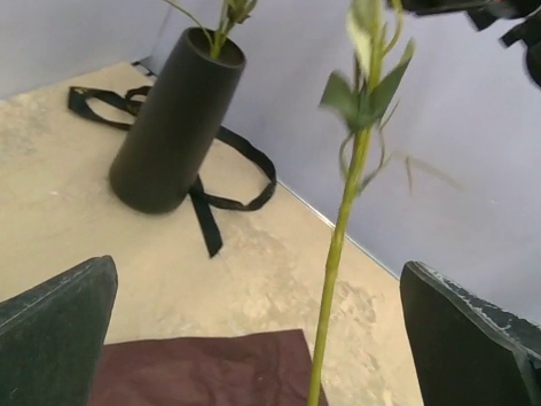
Does the smooth matte black cylinder measure less than 10 cm from side to side?
yes

Which is the closer of the two, the smooth matte black cylinder or the black ribbon?
smooth matte black cylinder

